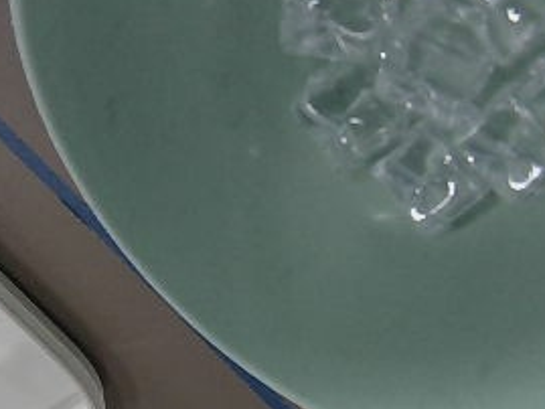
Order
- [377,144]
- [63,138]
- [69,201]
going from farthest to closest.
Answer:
1. [69,201]
2. [377,144]
3. [63,138]

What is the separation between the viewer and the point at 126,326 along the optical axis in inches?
13.56

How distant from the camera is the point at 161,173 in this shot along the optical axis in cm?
18.9

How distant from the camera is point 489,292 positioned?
0.19 metres

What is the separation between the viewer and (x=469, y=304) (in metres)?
0.20

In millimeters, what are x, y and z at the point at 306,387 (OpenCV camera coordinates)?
(7, 38, 196)

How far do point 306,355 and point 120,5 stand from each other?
80mm

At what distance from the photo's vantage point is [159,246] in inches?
7.57

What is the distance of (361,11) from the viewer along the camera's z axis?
0.611 ft

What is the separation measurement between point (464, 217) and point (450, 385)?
3.5 cm

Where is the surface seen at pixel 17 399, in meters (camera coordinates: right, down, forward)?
(-0.128, 0.098, 0.458)

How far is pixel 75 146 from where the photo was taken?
0.18 m

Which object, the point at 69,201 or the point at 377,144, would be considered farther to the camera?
the point at 69,201

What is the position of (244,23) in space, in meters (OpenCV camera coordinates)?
(-0.006, -0.035, 0.191)

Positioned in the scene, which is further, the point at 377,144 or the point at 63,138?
the point at 377,144

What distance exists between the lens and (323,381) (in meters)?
0.20

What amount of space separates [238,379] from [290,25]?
0.529 ft

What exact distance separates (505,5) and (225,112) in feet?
0.19

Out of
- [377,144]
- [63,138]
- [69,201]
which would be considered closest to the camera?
[63,138]

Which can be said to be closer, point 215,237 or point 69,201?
point 215,237

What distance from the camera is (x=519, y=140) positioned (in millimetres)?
184

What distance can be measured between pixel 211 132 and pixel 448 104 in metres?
0.05

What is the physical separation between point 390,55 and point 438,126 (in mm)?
17
